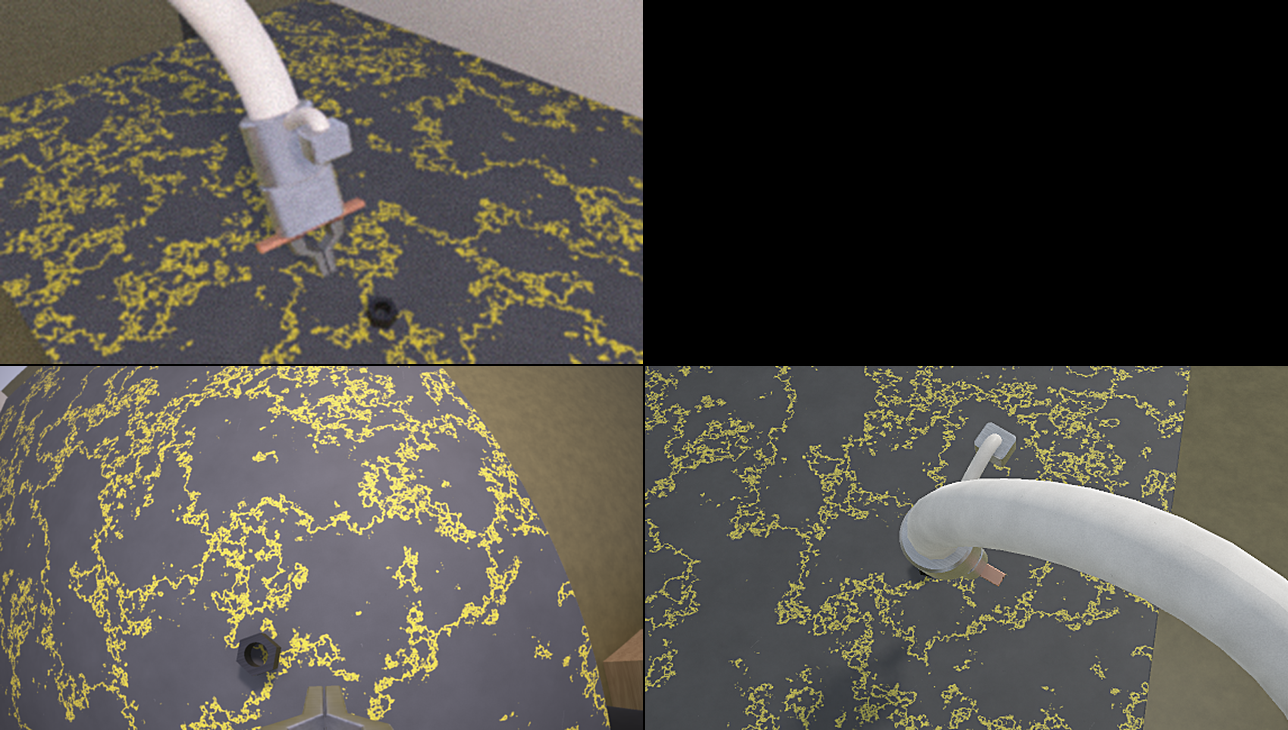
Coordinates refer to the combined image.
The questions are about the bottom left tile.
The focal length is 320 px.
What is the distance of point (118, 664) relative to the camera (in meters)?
0.27

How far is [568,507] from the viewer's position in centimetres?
119.3

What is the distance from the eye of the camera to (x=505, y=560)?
0.26 metres

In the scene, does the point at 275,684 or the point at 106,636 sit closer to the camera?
the point at 275,684

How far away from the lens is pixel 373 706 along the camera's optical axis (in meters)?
0.24

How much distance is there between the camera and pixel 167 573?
11.57 inches

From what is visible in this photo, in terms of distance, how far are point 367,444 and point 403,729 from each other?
271mm

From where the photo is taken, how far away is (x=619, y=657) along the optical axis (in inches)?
34.23

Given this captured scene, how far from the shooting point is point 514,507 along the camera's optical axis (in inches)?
10.82

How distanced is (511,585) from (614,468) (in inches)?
73.13

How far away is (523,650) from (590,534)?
4.737ft

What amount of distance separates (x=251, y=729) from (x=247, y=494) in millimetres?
223

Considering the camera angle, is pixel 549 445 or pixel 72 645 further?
pixel 549 445

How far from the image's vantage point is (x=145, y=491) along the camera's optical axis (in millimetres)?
330

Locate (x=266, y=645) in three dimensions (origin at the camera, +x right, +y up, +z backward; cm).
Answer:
(-4.5, -7.9, -24.6)

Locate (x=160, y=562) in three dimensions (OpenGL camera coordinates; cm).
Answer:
(-16.5, -1.5, -29.9)

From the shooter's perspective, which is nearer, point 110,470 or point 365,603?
point 365,603

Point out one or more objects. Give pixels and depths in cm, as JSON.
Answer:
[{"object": "nut", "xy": [246, 655], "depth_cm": 25.2}]
